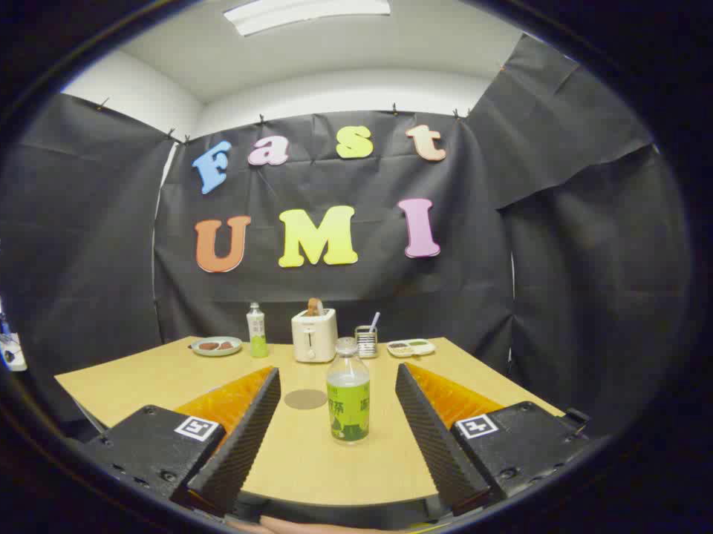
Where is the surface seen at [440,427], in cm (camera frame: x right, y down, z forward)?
(3.6, 7.5, 7.2)

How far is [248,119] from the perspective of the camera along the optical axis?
3.623ft

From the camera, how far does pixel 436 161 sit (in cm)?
105.9

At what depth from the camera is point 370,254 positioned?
1007 millimetres

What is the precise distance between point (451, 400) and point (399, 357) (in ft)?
2.109

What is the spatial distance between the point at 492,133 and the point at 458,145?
0.225 meters

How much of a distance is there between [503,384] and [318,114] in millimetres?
1586

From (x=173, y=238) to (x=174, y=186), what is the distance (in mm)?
374

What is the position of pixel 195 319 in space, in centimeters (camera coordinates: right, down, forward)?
(-76.3, 28.5, 92.8)

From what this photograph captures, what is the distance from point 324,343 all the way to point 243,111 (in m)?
1.650

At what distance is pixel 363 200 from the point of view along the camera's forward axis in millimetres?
1049

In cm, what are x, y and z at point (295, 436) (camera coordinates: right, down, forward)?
(-9.4, 32.2, 28.7)

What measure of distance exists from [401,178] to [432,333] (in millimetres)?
820

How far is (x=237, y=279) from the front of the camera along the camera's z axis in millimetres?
977

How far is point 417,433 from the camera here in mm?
90

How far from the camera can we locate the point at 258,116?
3.623ft

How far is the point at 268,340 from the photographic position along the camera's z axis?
94.5 centimetres

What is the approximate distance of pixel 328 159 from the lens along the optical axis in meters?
1.071
